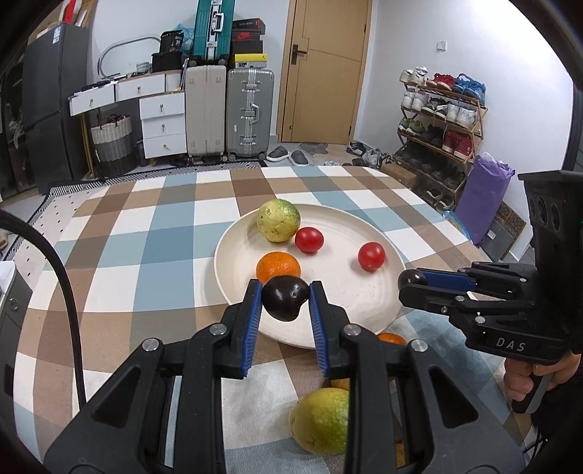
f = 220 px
Q1. Give the depth of the spot at (210, 305) relative to the camera. [feet] Leave out the unit.
A1. 0.6

Q2. Let me know the depth of the spot at (321, 85). [feet] Leave out the unit.
A2. 6.4

Q3. What's the as-the-crow-flies distance from the spot at (210, 305) to the spot at (124, 135)? [feet] Leave out the unit.
A3. 5.6

